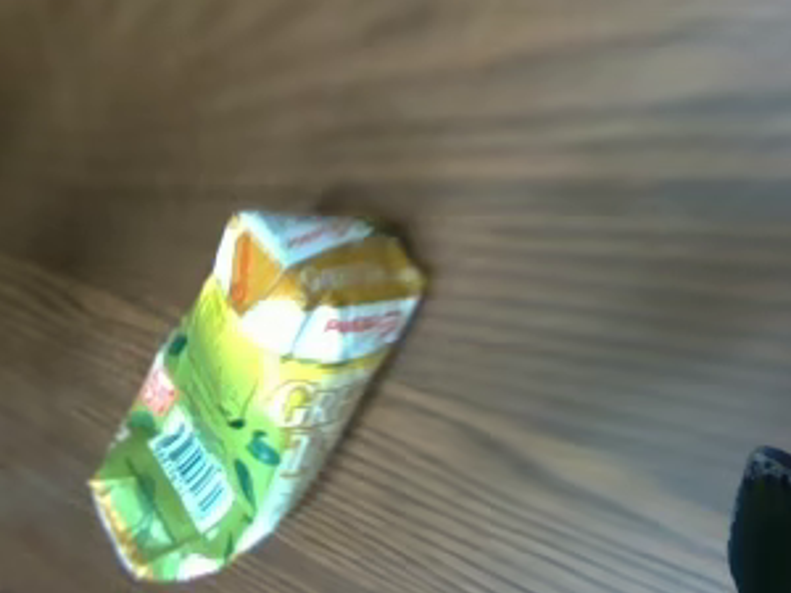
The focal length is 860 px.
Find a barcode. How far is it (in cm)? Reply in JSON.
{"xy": [191, 465], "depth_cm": 26.9}
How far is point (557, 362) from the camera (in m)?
0.244
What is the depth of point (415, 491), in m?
0.273
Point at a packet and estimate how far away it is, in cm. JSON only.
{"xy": [278, 346], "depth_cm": 24.0}
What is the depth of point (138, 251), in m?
0.343
